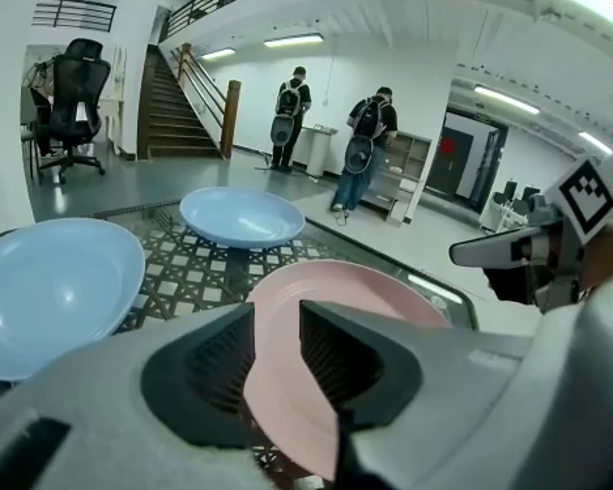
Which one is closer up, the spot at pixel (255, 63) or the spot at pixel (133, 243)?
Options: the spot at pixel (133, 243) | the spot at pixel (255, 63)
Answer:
the spot at pixel (133, 243)
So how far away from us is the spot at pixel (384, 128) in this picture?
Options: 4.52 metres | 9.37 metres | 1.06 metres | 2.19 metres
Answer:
2.19 metres
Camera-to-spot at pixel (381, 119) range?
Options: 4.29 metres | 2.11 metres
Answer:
2.11 metres
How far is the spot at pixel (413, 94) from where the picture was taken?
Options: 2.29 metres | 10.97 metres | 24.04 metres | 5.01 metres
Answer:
2.29 metres
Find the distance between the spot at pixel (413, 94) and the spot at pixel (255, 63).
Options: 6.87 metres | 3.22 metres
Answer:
3.22 metres
